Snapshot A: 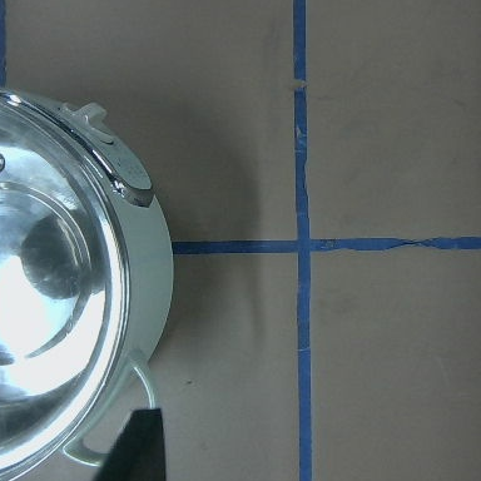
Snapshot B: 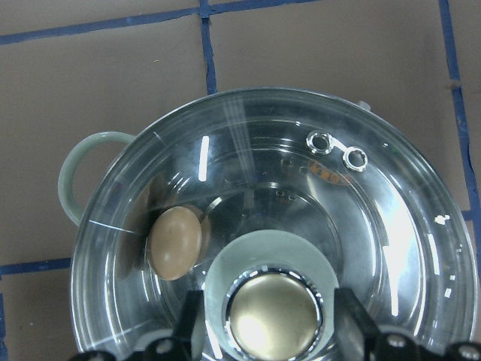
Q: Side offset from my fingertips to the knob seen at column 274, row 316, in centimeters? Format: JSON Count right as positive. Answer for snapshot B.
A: {"right_cm": 0.2}
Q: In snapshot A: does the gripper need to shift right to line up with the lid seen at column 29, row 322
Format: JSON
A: {"estimate": false}
